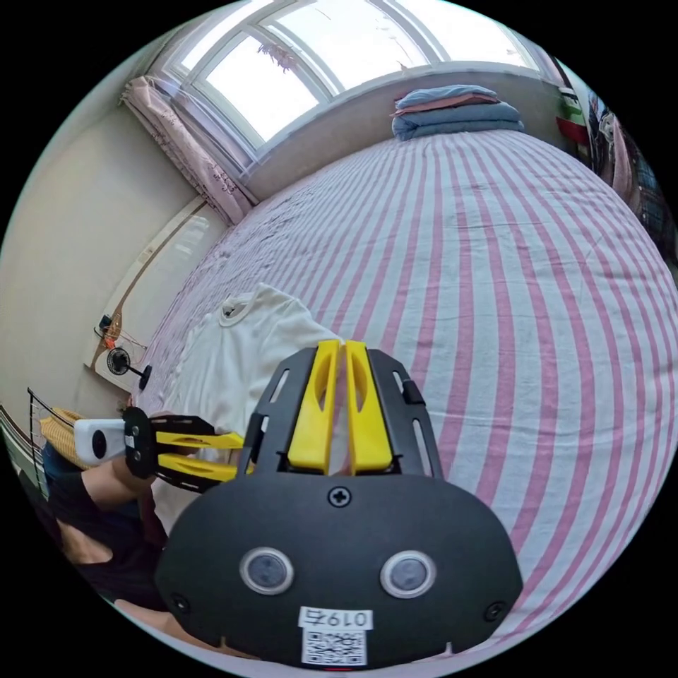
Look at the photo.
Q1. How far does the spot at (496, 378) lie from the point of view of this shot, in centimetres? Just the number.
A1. 12.8

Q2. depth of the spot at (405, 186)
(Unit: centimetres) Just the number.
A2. 37.1

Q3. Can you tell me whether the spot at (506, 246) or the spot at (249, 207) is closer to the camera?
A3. spot at (506, 246)

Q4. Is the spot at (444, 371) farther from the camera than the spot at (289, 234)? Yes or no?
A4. No

